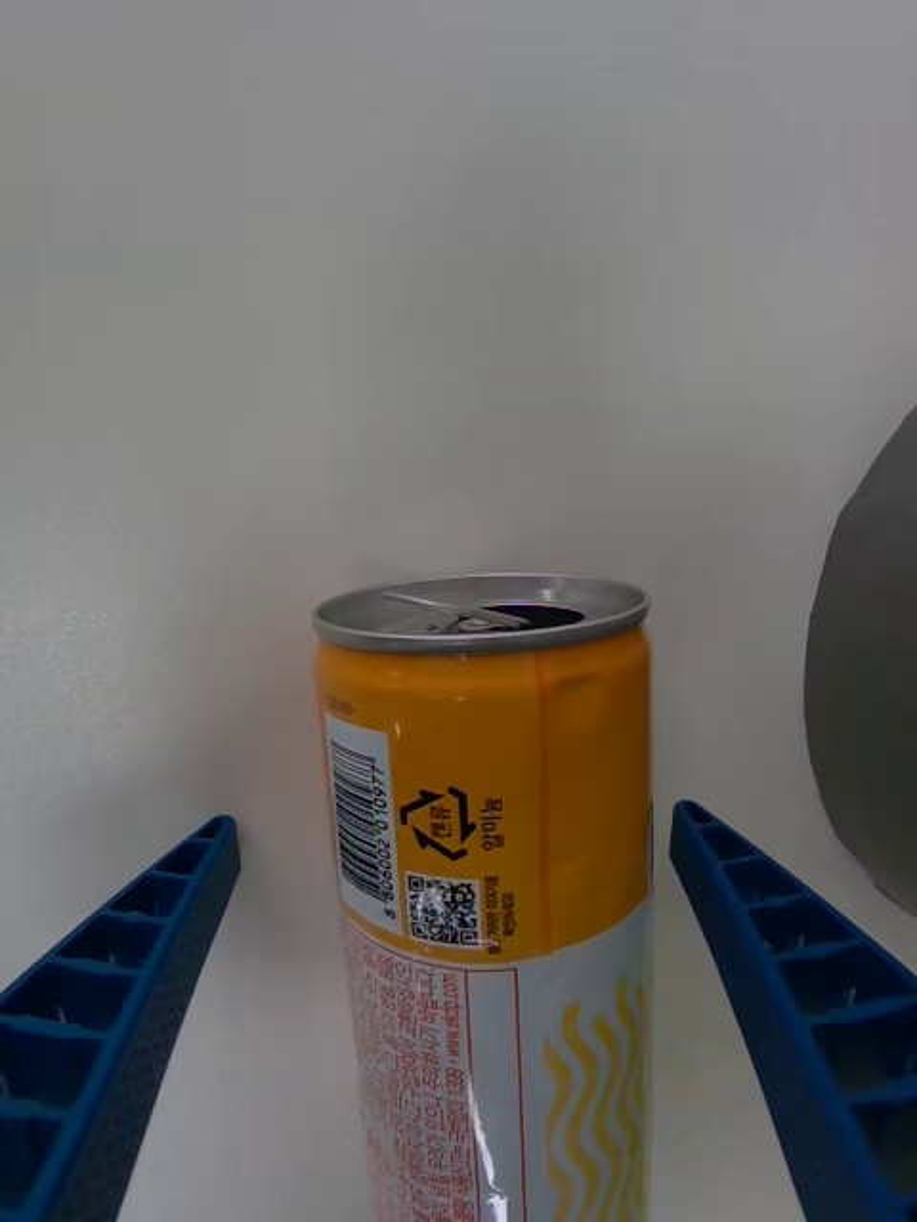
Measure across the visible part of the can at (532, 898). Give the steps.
Physical size ≈ 4.6 cm
Endpoints: (342, 901), (648, 897)
Size in pixels = √((648 − 342)² + (901 − 897)²) = 306 px
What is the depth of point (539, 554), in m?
0.149
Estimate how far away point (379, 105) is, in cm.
12.7
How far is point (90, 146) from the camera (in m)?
0.118
